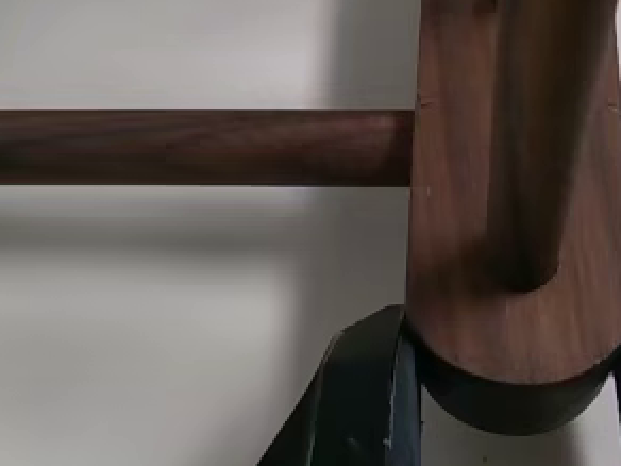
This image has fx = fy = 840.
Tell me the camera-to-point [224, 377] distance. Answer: Point [224, 377] has a depth from the camera of 11.7 centimetres.
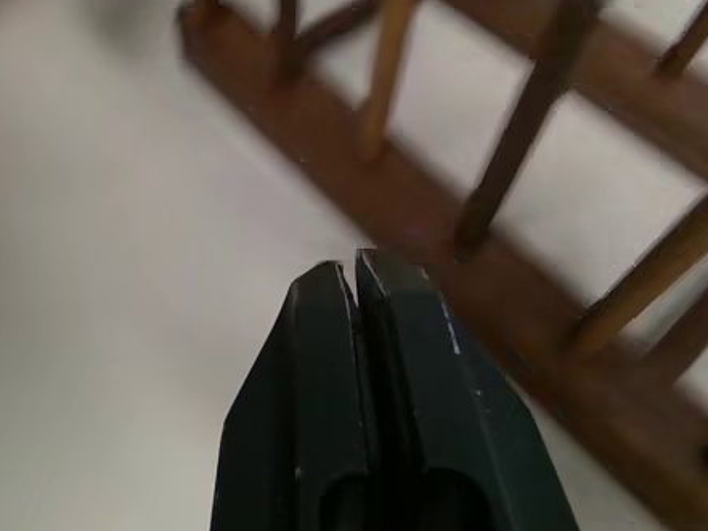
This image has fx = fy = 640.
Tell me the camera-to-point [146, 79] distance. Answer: Point [146, 79] has a depth from the camera of 20.7 centimetres.
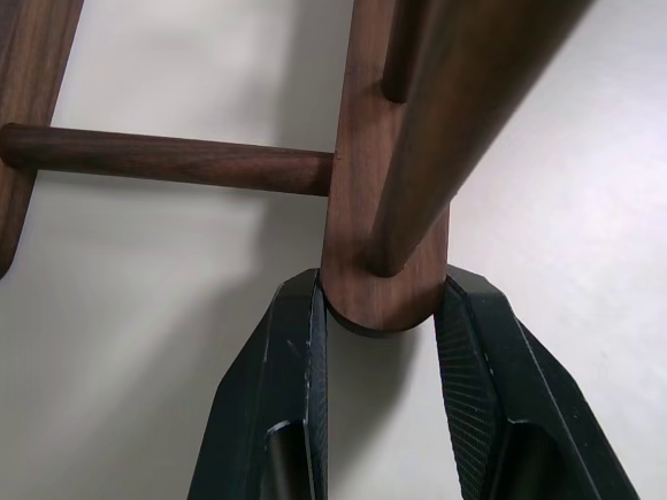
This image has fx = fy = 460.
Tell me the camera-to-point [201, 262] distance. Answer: Point [201, 262] has a depth from the camera of 11.3 centimetres.
